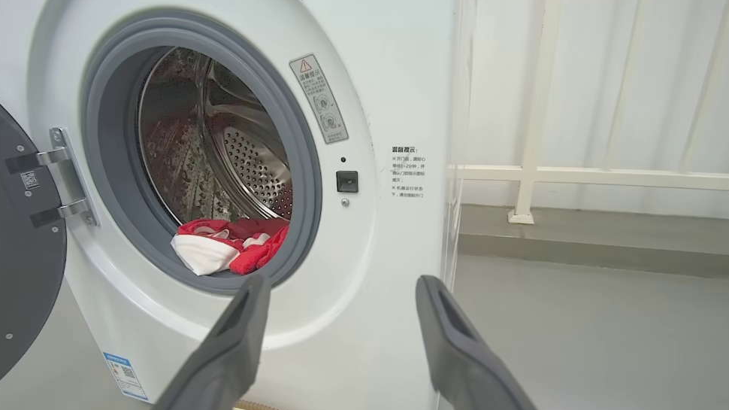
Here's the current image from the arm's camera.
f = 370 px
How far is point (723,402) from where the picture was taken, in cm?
60.8 centimeters.
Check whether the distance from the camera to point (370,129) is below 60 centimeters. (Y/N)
Y.
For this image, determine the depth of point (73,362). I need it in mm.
731 millimeters.
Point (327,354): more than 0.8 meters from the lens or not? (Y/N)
N.
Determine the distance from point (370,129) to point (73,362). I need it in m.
0.881 meters.
